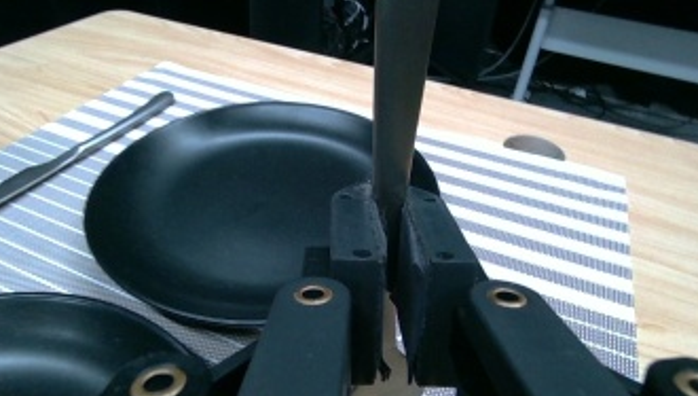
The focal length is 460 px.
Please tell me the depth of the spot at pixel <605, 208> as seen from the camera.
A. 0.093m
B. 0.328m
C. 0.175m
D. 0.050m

B

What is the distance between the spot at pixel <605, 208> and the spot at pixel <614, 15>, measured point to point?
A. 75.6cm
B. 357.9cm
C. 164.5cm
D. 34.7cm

C

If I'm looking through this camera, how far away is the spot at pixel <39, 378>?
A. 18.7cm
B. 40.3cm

A

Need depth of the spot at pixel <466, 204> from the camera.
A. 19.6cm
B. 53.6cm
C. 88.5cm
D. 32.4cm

D

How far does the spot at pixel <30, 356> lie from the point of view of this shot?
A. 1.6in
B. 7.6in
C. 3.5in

B

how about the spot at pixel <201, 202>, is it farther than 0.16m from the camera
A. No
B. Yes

B

